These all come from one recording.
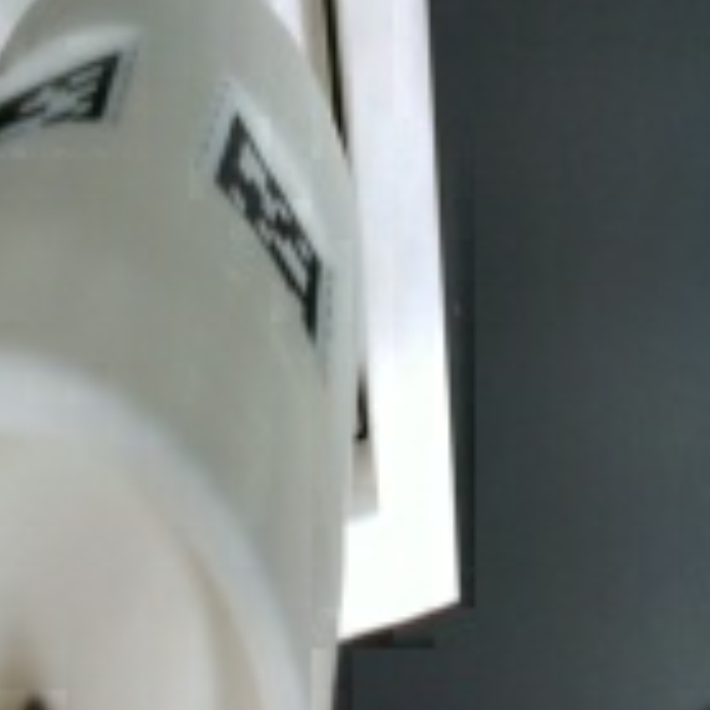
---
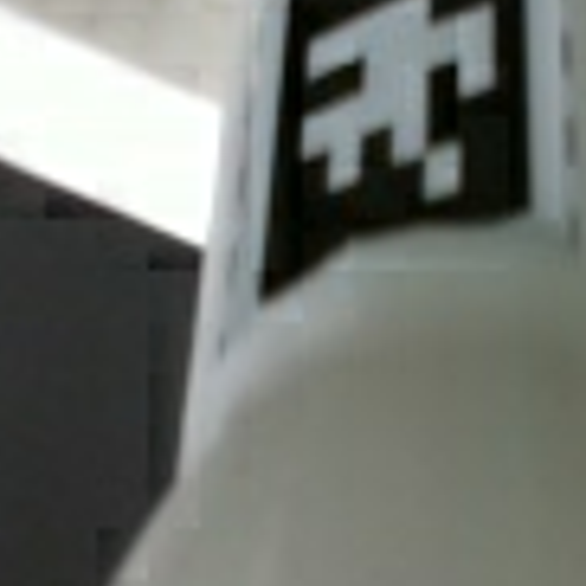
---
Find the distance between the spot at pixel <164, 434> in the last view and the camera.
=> Around 26.8 centimetres.
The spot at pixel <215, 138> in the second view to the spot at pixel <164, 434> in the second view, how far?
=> Around 8.0 centimetres.
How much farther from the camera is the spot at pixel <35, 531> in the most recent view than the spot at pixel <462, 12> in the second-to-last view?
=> 6.0 centimetres.
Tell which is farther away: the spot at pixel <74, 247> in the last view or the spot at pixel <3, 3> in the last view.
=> The spot at pixel <74, 247> in the last view.
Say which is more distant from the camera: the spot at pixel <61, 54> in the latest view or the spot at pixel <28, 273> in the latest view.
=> The spot at pixel <28, 273> in the latest view.
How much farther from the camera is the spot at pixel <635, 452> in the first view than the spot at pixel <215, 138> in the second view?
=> 5.1 centimetres.
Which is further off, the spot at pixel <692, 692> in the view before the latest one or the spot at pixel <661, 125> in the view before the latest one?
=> The spot at pixel <692, 692> in the view before the latest one.
